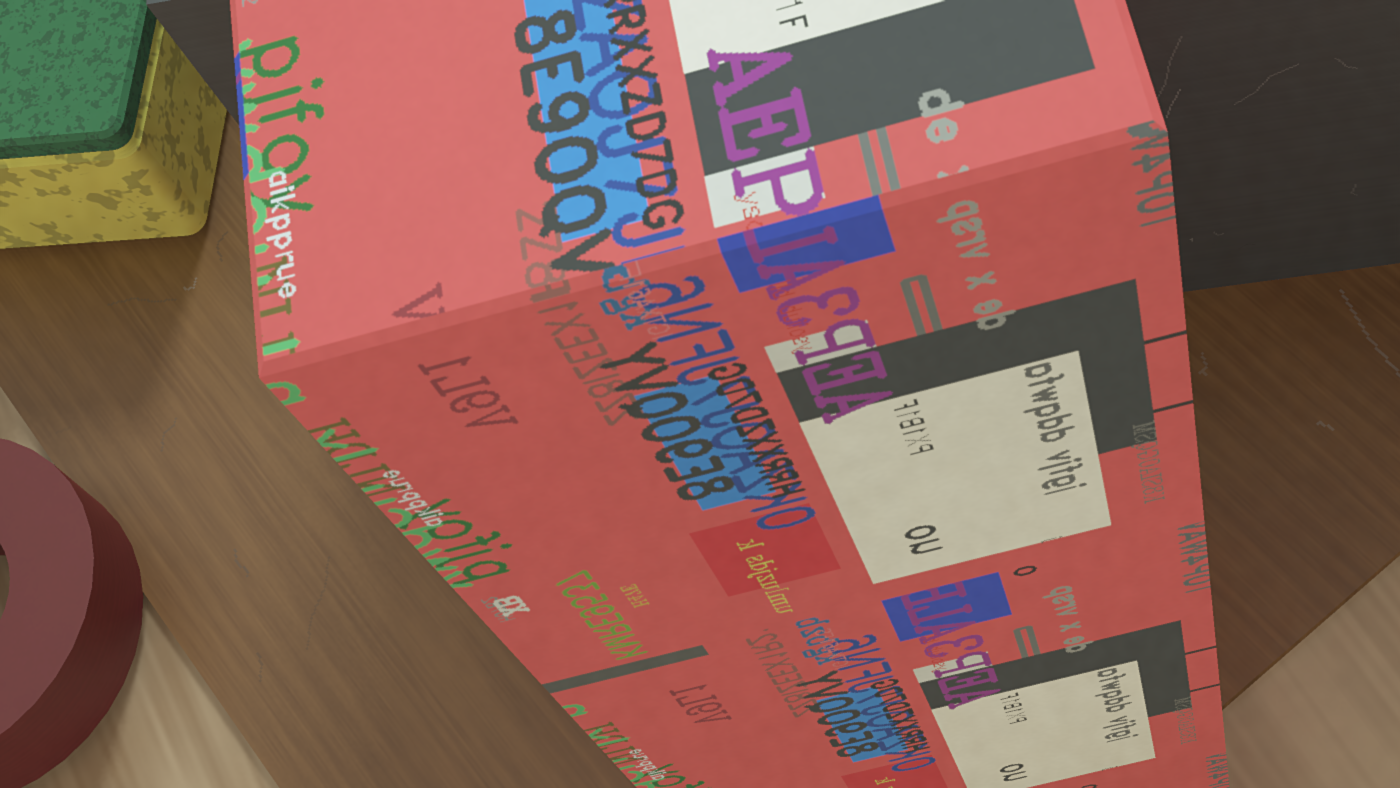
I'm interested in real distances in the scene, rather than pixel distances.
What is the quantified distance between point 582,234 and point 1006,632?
0.305 ft

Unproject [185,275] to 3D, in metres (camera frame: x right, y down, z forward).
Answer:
(-0.100, -0.023, 0.431)

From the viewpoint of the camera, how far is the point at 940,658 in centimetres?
24.4

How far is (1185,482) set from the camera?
0.700ft

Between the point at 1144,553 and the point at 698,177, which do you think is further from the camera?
the point at 1144,553

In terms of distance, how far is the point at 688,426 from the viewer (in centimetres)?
18.7

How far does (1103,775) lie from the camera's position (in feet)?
0.954

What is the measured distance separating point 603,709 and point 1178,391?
0.077 metres

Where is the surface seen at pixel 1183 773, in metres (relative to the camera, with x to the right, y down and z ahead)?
(0.064, 0.051, 0.296)

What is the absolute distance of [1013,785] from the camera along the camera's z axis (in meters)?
0.288

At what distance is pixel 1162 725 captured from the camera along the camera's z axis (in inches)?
10.89

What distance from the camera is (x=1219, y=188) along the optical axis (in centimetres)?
34.9

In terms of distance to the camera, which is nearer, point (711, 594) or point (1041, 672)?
point (711, 594)

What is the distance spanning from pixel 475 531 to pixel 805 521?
31 millimetres

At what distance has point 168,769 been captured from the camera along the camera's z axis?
38.7 cm

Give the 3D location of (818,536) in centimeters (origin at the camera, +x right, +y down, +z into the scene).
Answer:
(1.1, 1.4, 21.0)

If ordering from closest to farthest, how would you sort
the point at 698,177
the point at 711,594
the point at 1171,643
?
the point at 698,177
the point at 711,594
the point at 1171,643

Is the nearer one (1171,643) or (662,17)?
(662,17)

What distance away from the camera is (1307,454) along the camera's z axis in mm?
361

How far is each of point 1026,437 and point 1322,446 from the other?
6.98 inches

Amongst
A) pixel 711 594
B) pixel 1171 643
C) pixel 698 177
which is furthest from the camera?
pixel 1171 643
